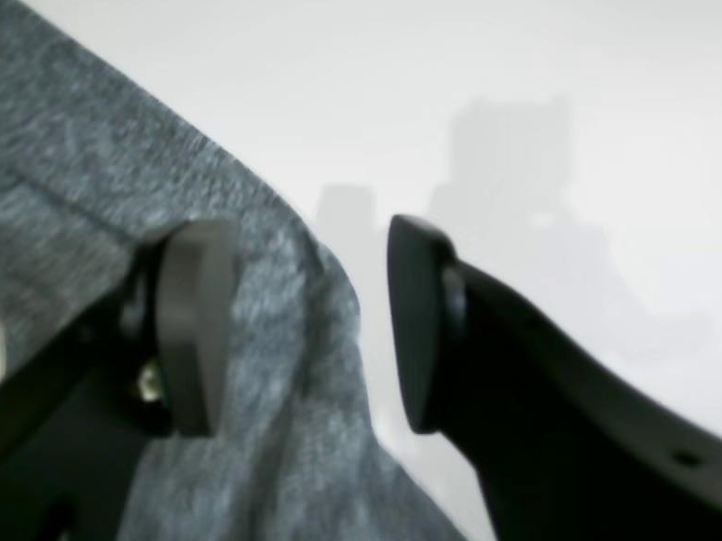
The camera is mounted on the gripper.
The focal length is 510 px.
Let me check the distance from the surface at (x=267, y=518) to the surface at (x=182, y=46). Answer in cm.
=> About 18.2 cm.
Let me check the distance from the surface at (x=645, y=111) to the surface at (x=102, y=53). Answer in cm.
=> About 21.4 cm.
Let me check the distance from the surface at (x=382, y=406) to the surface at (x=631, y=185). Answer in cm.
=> About 12.2 cm.
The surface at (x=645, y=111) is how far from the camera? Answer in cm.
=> About 20.2 cm.
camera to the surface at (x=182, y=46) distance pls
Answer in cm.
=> About 20.0 cm.
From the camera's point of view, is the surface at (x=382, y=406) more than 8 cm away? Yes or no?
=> Yes.
